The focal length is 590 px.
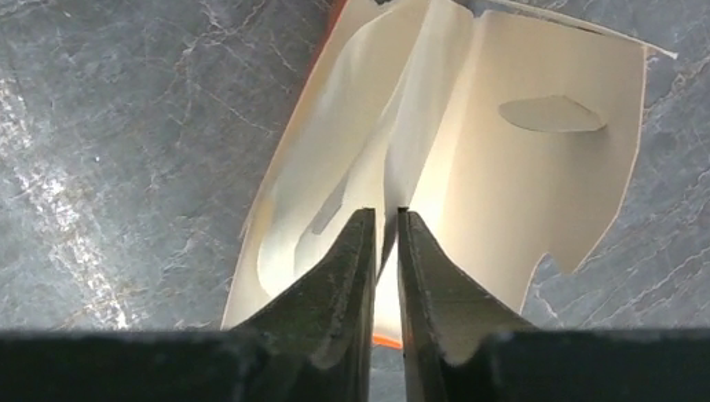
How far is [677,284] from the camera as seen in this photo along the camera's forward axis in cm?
28.7

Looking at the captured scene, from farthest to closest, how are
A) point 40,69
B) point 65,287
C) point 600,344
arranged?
point 65,287 > point 40,69 > point 600,344

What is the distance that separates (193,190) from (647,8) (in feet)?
0.636

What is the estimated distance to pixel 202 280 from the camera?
23.4 cm

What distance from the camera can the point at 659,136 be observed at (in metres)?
0.254

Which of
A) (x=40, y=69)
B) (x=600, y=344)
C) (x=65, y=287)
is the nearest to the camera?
(x=600, y=344)

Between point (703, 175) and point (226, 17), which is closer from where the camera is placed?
point (226, 17)

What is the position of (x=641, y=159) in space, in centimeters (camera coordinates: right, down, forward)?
(12.8, -1.9, 25.6)

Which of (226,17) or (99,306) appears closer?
(226,17)

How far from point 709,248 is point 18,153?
0.986 feet

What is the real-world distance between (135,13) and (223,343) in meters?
0.185

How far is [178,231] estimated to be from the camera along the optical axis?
0.225 meters

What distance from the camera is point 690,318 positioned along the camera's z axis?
29.7 centimetres

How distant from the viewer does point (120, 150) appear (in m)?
0.210

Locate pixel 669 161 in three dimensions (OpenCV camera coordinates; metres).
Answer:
(0.144, -0.018, 0.260)

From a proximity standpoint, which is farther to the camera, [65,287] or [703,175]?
[703,175]

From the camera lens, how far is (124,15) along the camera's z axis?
0.637ft

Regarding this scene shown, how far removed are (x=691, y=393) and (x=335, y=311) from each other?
0.194ft

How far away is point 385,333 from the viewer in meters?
0.243

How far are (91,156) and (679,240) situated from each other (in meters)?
0.258

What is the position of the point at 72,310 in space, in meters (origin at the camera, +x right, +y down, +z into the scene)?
(-0.103, 0.040, 0.228)

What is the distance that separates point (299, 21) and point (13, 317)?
14.8 centimetres

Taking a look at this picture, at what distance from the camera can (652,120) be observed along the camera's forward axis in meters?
0.250
